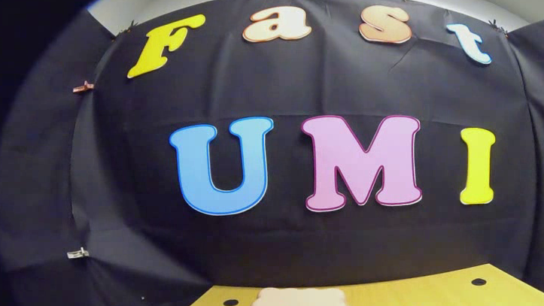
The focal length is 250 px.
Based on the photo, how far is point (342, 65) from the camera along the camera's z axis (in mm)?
684

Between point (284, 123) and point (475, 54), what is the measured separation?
0.79 m

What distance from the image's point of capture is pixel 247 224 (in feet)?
2.29

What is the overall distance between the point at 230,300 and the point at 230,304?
2.8cm

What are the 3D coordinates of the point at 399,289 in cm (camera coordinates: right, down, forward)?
(37.2, 47.7, 54.8)

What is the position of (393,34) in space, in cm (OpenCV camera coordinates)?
(36.1, -50.4, 68.1)

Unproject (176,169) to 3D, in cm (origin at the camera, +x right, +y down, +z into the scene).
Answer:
(-31.4, 4.3, 74.3)

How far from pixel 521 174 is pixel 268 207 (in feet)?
3.06

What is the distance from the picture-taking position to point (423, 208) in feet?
1.98

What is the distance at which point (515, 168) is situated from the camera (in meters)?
0.54

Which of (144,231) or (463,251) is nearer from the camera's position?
(463,251)

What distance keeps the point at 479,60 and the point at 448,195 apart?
63.6 centimetres

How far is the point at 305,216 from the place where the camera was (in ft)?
2.20

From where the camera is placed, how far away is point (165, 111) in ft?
2.52

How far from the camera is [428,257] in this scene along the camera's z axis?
0.59 metres

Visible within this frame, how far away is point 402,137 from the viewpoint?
2.060 ft

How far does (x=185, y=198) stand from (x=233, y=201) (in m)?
0.17

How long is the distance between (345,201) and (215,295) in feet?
1.92

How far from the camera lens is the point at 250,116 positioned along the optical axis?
712 millimetres
